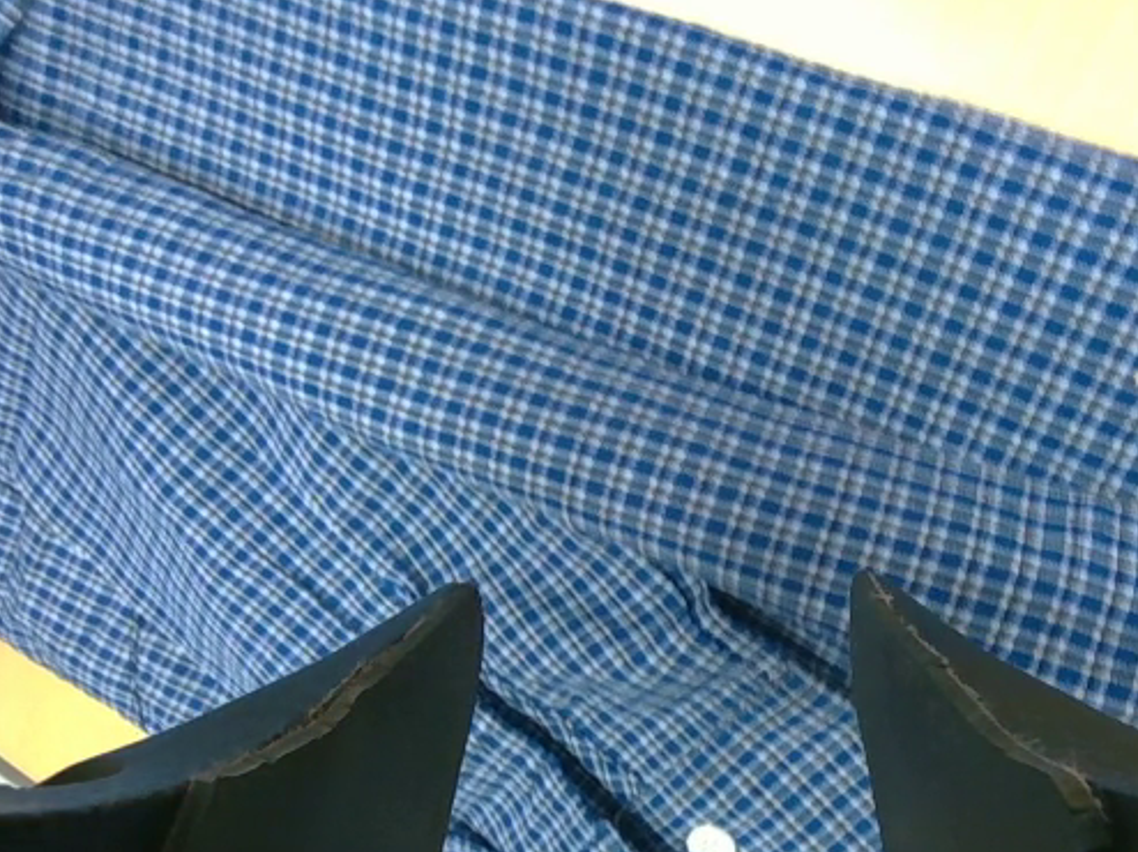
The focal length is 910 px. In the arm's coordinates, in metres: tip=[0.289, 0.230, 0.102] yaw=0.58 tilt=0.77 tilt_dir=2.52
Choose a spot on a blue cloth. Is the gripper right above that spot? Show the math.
Blue cloth: pixel (385, 275)
Spot straight below the gripper: (740, 543)
Offset right in the picture ≈ -0.088 m
Offset up in the picture ≈ 0.057 m
Picture right, in the arm's axes = (cos(yaw), sin(yaw)) = (cos(0.58), sin(0.58)) = (0.836, 0.548)
Picture up, in the arm's axes = (-sin(yaw), cos(yaw)) = (-0.548, 0.836)
Move = offset right × picture right + offset up × picture up = -0.088 × (0.836, 0.548) + 0.057 × (-0.548, 0.836) = (-0.105, -0.001) m
Goal = tip + move = (0.289, 0.230) + (-0.105, -0.001) = (0.184, 0.229) m
Length of the move = √((-0.105)² + (-0.001)²) = 0.105 m
Lined up (within 0.02 m)? 0.105 ≥ 0.02, so no
